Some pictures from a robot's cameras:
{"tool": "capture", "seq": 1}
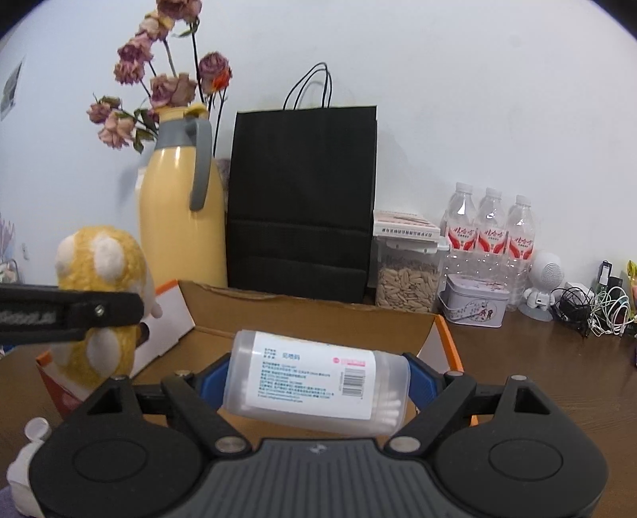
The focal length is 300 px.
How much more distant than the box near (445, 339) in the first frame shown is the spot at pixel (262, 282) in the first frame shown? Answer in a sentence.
The spot at pixel (262, 282) in the first frame shown sits 27 cm further back.
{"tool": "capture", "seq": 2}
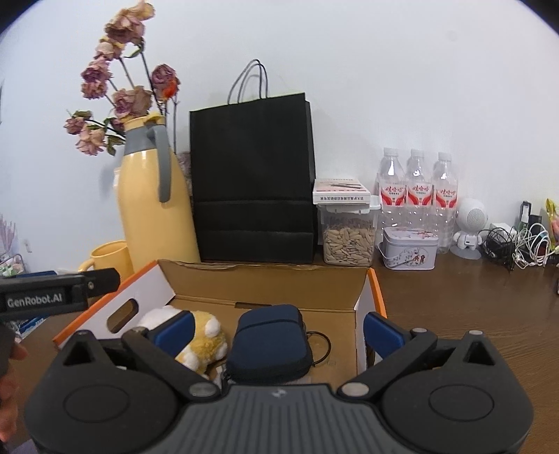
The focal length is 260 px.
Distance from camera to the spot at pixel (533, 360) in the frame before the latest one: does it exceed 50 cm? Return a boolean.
false
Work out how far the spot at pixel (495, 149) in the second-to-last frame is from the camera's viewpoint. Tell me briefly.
45 cm, roughly.
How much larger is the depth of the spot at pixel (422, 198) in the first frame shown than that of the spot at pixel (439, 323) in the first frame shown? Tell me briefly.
24 cm.
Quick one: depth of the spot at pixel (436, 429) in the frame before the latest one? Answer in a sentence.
The camera is 6 cm from the spot at pixel (436, 429) in the frame before the latest one.
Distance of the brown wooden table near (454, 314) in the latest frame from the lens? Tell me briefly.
It's 31 cm away.
